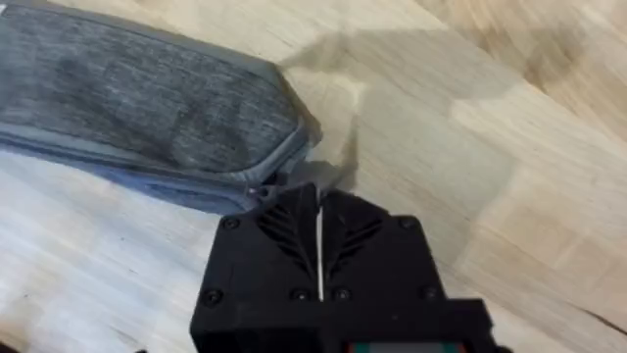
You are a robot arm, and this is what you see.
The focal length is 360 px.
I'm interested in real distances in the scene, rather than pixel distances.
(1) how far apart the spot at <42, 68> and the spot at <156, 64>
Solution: about 5.0 centimetres
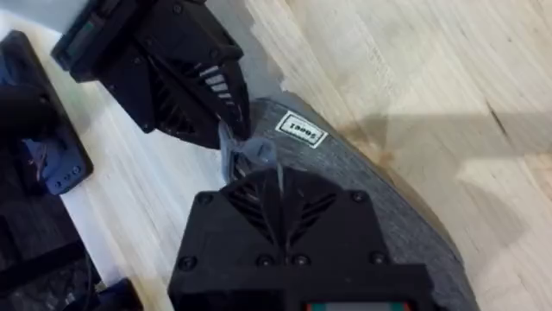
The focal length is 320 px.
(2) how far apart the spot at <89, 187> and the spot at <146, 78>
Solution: about 23.4 centimetres
